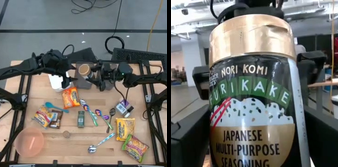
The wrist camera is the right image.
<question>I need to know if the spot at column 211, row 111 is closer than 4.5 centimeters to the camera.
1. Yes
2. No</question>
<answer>2</answer>
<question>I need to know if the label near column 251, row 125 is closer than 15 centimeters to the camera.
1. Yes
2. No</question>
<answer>1</answer>
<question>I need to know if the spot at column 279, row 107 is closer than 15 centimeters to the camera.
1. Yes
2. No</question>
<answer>1</answer>
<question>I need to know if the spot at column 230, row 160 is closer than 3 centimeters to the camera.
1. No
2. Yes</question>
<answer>1</answer>
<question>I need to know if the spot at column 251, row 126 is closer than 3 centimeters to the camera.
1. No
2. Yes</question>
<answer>1</answer>
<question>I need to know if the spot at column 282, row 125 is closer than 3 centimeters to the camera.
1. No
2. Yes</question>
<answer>1</answer>
